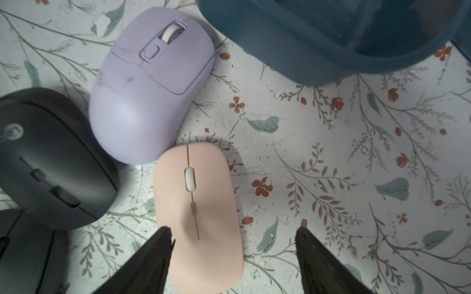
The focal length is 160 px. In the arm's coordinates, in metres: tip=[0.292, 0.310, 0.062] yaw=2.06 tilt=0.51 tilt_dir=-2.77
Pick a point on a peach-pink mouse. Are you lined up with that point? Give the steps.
Peach-pink mouse: at (199, 208)
Spot straight below the gripper: (231, 217)
Gap right in the image ≈ -0.024 m
Gap up in the image ≈ 0.008 m
Image right, in the arm's axes = (cos(yaw), sin(yaw)) = (cos(2.06), sin(2.06)) = (-0.470, 0.883)
Image up, in the arm's axes = (-sin(yaw), cos(yaw)) = (-0.883, -0.470)
Move = gap right · image right + gap up · image up = -0.024 · (-0.470, 0.883) + 0.008 · (-0.883, -0.470) = (0.004, -0.025) m
Goal = tip + move = (0.292, 0.310) + (0.004, -0.025) = (0.296, 0.285) m
Distance to move = √(0.004² + (-0.025)²) = 0.025 m
Lined up (within 0.02 m)? 0.025 ≥ 0.02, so no
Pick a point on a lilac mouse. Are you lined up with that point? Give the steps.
Lilac mouse: at (152, 102)
Spot straight below the gripper: (231, 217)
Gap right in the image ≈ -0.051 m
Gap up in the image ≈ 0.075 m
Image right, in the arm's axes = (cos(yaw), sin(yaw)) = (cos(2.06), sin(2.06)) = (-0.470, 0.883)
Image up, in the arm's axes = (-sin(yaw), cos(yaw)) = (-0.883, -0.470)
Move = gap right · image right + gap up · image up = -0.051 · (-0.470, 0.883) + 0.075 · (-0.883, -0.470) = (-0.042, -0.080) m
Goal = tip + move = (0.292, 0.310) + (-0.042, -0.080) = (0.250, 0.230) m
Distance to move = √((-0.042)² + (-0.080)²) = 0.090 m
Lined up (within 0.02 m)? 0.090 ≥ 0.02, so no
